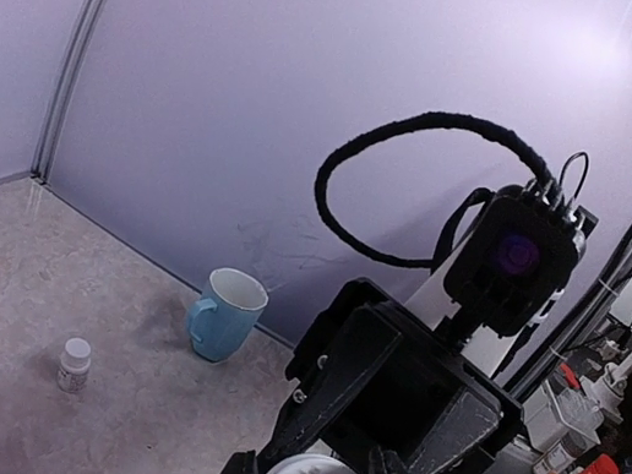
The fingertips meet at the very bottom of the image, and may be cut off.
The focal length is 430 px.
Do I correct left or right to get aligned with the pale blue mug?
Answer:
Should be left.
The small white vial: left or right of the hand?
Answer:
Left, that's it.
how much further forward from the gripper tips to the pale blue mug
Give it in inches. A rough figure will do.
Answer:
15 inches along the approach axis.
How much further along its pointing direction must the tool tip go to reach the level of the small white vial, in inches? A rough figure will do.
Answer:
10 inches in the pointing direction.
